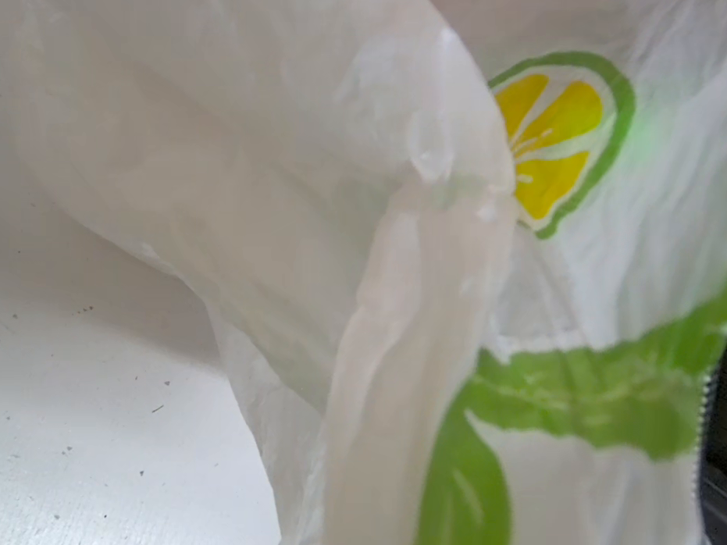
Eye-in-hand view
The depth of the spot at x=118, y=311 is 249 millimeters.
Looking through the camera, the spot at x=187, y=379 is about 273 millimeters away.
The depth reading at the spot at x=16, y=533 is 215 millimeters.
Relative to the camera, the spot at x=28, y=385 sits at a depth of 221 millimeters.
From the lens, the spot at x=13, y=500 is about 215 millimeters away.
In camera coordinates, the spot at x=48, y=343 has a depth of 228 millimeters.
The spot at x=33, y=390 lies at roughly 223 millimeters from the camera.
